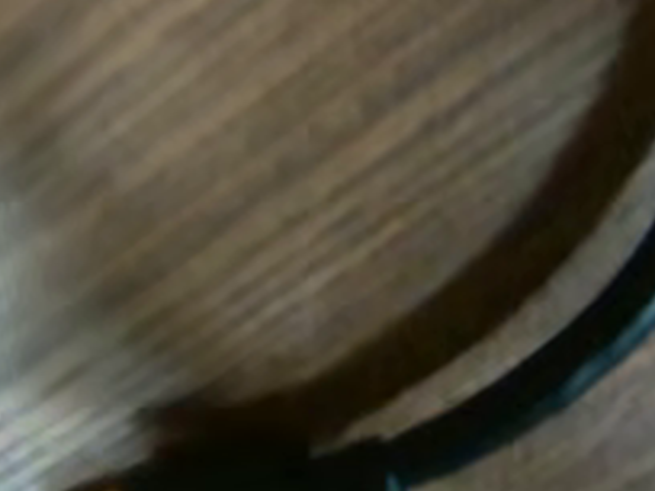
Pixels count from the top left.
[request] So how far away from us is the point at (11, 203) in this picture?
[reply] Around 4.3 inches.
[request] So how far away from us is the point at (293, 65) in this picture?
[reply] Around 4.2 inches.
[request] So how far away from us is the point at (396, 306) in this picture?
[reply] Around 4.5 inches.
